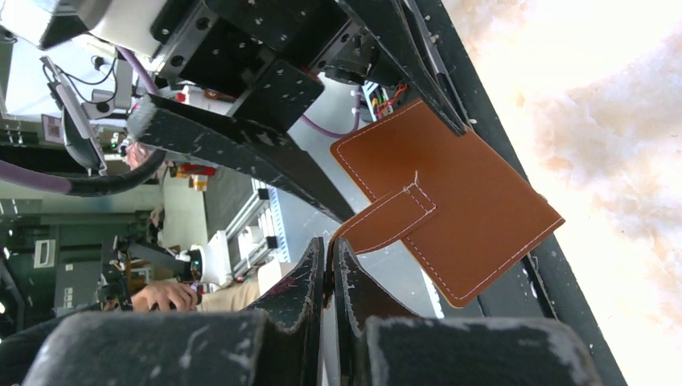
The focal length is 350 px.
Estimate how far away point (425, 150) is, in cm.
18.6
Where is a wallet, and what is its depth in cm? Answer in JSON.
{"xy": [455, 204], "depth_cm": 17.0}
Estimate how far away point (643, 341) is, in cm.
26.8
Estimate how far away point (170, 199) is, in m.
4.78
